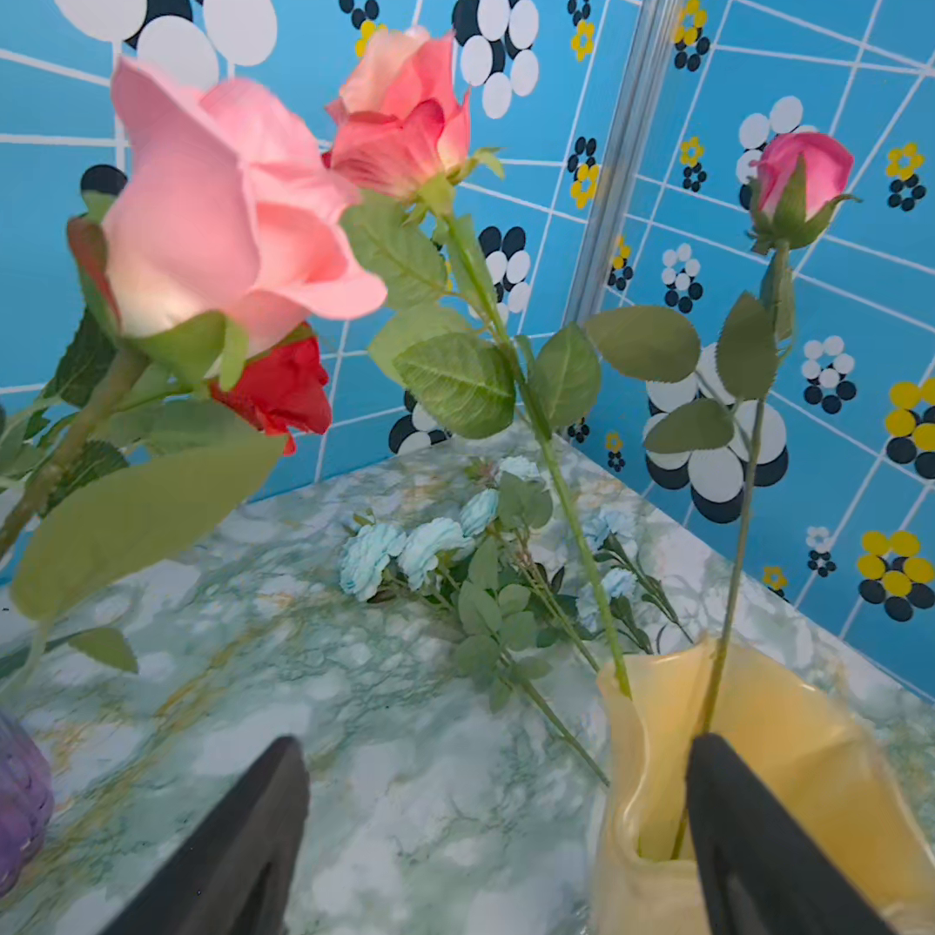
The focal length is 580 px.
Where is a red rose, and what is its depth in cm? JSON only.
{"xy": [280, 400], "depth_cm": 27.0}
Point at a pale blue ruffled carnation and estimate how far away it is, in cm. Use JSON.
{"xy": [380, 541], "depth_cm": 57.5}
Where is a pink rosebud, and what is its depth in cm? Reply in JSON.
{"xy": [402, 117], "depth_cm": 22.6}
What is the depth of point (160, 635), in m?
0.501
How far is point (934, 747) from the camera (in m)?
0.572
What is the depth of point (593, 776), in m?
0.478
